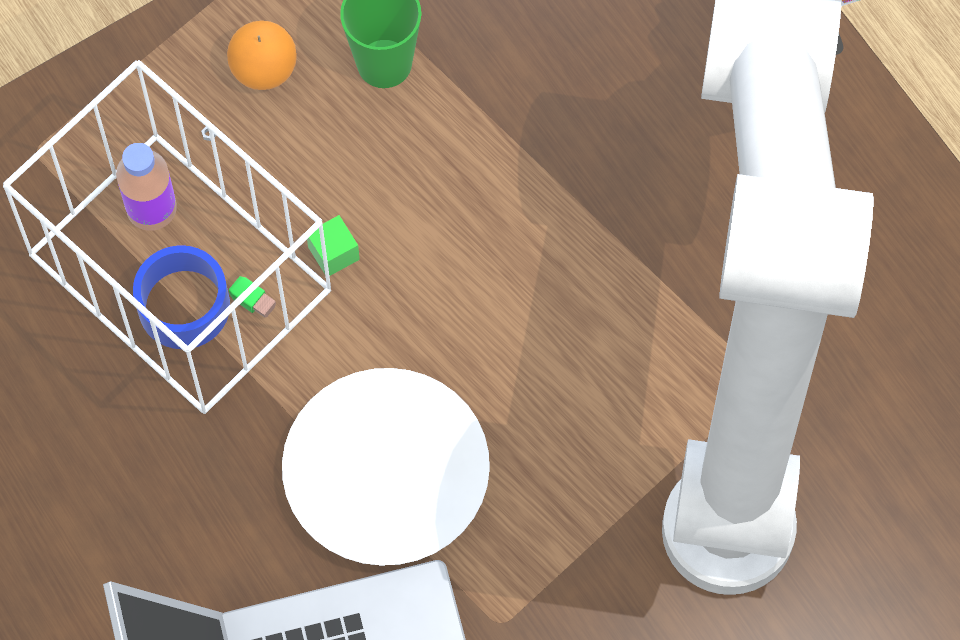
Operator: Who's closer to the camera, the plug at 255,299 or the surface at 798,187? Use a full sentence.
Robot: Of the plug at 255,299 and the surface at 798,187, the one in front from the camera's view is the surface at 798,187.
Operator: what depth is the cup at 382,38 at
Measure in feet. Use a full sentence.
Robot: From where the picture was taken, the cup at 382,38 is about 9.9 feet away.
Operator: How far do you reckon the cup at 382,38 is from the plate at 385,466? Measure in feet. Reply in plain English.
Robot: Straight-line distance, the cup at 382,38 to the plate at 385,466: 1.5 feet.
